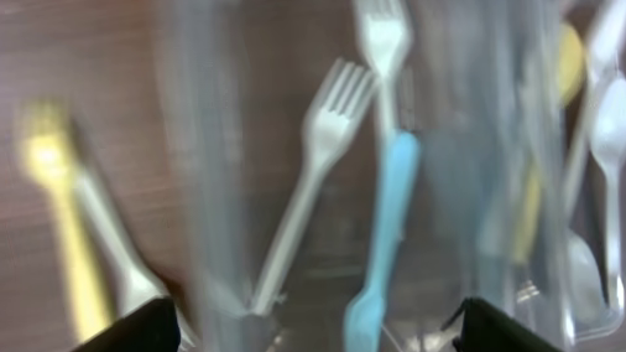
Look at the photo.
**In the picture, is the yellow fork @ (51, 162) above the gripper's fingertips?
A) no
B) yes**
B) yes

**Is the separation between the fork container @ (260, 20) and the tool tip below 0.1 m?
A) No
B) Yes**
A) No

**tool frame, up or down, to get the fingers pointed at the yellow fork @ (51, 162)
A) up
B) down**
B) down

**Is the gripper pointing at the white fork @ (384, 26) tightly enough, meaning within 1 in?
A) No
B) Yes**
A) No

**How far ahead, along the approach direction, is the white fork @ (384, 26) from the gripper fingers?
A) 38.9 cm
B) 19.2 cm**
B) 19.2 cm

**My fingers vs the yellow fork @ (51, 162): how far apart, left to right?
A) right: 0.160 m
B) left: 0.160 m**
B) left: 0.160 m

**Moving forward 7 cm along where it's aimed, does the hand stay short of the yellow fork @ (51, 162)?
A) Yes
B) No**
A) Yes

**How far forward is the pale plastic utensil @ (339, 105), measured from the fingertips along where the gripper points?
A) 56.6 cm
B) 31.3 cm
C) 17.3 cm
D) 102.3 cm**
C) 17.3 cm

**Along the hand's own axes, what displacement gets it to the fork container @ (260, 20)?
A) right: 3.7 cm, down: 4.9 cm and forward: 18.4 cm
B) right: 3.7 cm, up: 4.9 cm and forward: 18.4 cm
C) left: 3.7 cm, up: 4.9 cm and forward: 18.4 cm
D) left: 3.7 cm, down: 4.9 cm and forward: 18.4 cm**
C) left: 3.7 cm, up: 4.9 cm and forward: 18.4 cm

